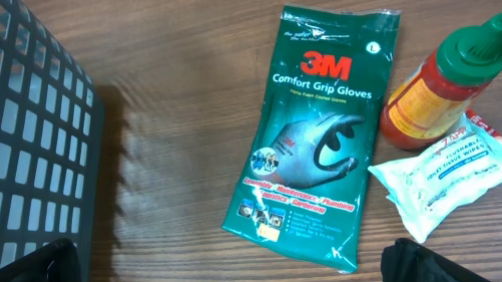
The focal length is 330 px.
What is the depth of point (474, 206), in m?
0.32
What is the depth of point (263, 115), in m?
0.38
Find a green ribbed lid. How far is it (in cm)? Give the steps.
Location: (472, 55)
Edges: (469, 27), (490, 80)
Apparent span = √((490 − 469)² + (80 − 27)²) = 57 px
Actual span ≈ 3.9 cm
Depth = focal length × actual span ÷ apparent span = 330 × 3.9 ÷ 57 = 22.6 cm
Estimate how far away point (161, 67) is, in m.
0.44
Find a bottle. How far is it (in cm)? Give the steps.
Location: (428, 103)
Edges: (428, 57), (471, 99)
Apparent span = √((471 − 428)² + (99 − 57)²) = 60 px
Actual span ≈ 4.4 cm
Depth = focal length × actual span ÷ apparent span = 330 × 4.4 ÷ 60 = 24.2 cm
